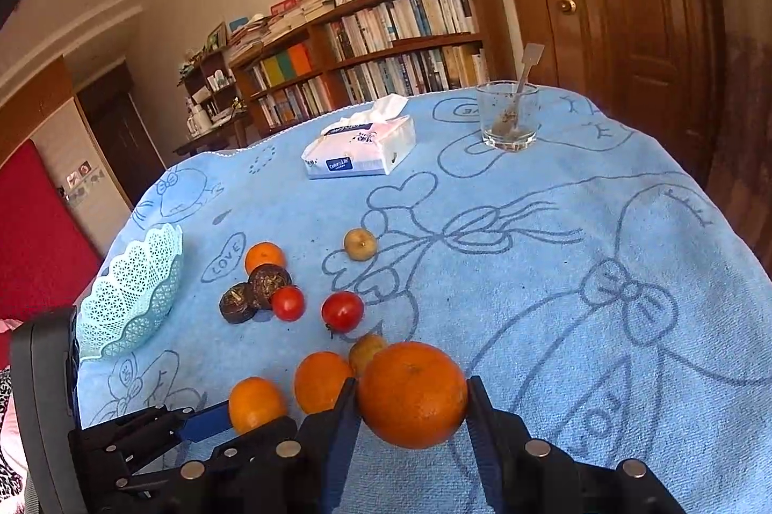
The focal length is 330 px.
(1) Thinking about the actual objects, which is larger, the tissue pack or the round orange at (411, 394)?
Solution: tissue pack
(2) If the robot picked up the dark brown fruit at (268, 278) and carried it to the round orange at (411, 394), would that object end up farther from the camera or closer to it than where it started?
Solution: closer
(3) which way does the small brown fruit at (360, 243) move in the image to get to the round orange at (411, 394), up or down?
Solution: down
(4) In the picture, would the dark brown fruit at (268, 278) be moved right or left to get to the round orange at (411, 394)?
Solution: right
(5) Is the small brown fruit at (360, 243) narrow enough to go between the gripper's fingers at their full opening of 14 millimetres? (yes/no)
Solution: no
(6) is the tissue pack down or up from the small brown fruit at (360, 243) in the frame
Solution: up
